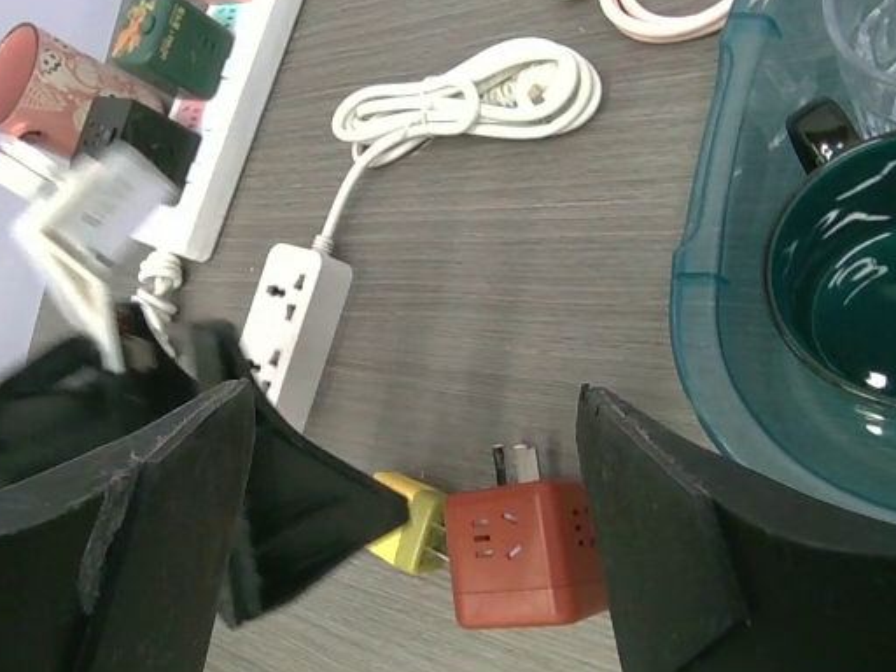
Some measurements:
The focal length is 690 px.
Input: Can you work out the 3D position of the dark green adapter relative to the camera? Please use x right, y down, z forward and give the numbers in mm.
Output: -175, -200, 482
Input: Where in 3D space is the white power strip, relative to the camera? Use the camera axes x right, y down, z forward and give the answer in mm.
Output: -113, -233, 507
